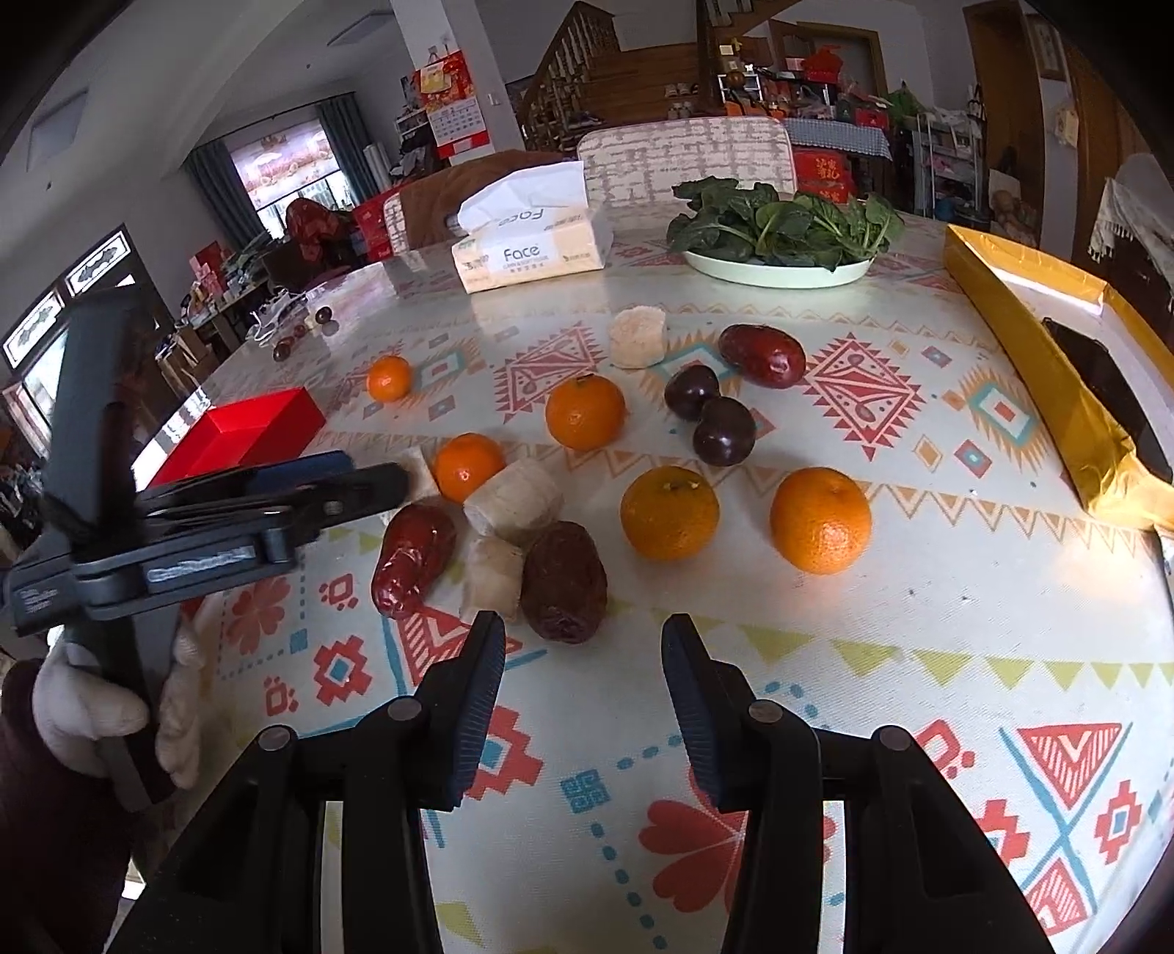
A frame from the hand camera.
the red tray at [243, 434] is the destination; in depth from the camera, the pale chunk goes farther
If the robot picked up the pale chunk, it would carry it to the red tray at [243, 434] by moving it to the left in the frame.
depth from camera, the red tray at [243, 434] vs the red date at [412, 558]: farther
If the robot picked up the red tray at [243, 434], it would carry it to the dark brown date at [563, 580] by moving it to the right in the frame.
Sliding the red tray at [243, 434] over to the dark brown date at [563, 580] would move it in the image in this vertical direction: down.
toward the dark brown date at [563, 580], the camera-relative depth direction for the red tray at [243, 434]: closer
